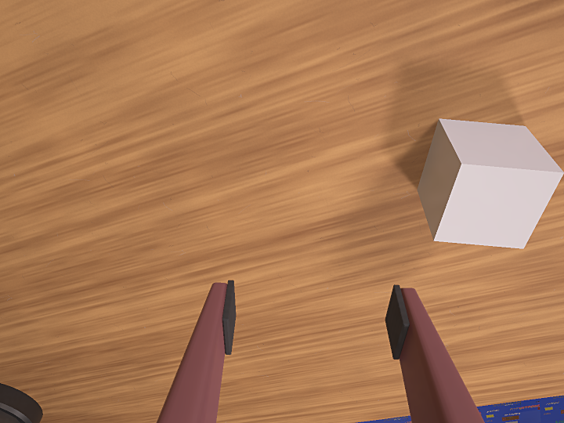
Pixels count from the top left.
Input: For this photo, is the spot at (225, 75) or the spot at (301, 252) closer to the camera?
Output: The spot at (225, 75)
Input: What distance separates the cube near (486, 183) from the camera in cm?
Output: Around 21.2 cm
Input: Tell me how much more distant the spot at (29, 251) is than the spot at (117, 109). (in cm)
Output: Around 7.2 cm
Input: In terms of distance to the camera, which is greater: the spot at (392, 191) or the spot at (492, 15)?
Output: The spot at (392, 191)
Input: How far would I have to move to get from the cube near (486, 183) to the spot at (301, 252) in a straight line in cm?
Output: Around 13.5 cm
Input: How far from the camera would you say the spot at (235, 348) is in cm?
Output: Around 38.0 cm
